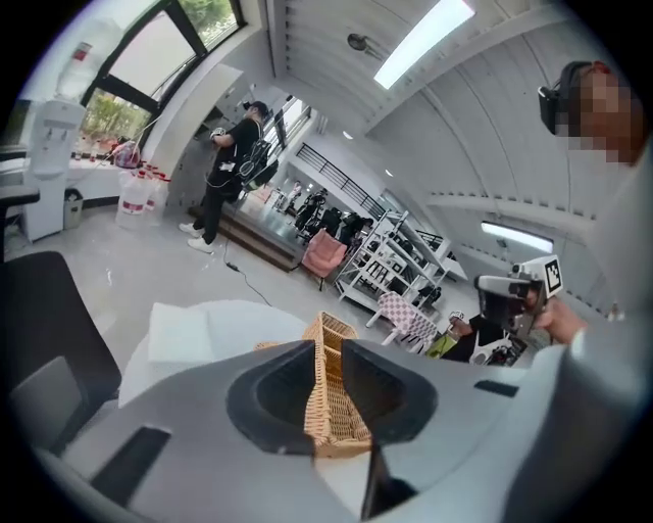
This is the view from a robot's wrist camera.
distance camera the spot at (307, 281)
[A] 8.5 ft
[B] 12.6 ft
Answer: A
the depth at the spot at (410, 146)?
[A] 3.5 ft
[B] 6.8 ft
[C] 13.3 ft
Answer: B
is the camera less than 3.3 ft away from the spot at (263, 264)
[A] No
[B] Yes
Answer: A
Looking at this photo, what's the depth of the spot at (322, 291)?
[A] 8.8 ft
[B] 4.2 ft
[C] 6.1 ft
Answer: A
